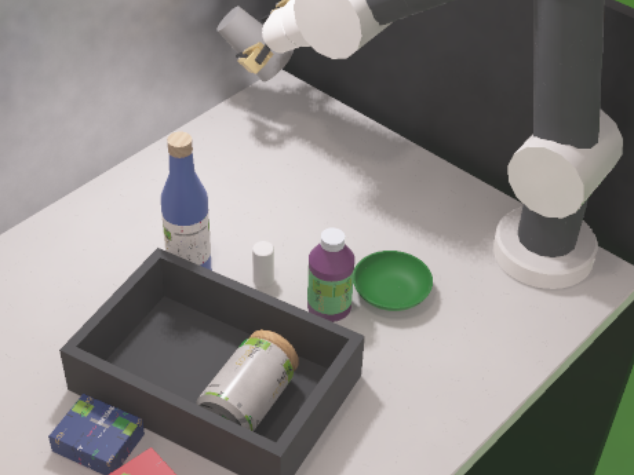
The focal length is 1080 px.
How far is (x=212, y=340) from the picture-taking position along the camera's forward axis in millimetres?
1378

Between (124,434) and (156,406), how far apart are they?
0.048 m

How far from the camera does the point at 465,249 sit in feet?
4.973

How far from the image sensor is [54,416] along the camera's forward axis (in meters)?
1.290

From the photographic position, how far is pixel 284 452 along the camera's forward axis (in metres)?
1.174

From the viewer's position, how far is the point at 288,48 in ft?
5.003

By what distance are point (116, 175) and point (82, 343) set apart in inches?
15.57

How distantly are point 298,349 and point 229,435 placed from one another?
194mm

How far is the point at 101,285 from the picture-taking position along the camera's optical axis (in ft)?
4.747

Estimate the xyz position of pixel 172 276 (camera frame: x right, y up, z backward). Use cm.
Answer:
(-18.5, -5.0, -139.3)

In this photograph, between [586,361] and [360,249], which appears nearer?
[360,249]

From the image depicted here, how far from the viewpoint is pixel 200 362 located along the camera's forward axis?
4.435 ft

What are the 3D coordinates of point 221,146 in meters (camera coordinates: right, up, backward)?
(-0.147, 0.140, -1.666)

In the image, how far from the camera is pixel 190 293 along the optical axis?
4.587ft

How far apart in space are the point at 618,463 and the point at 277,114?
42.52 inches

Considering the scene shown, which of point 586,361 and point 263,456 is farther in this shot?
point 586,361
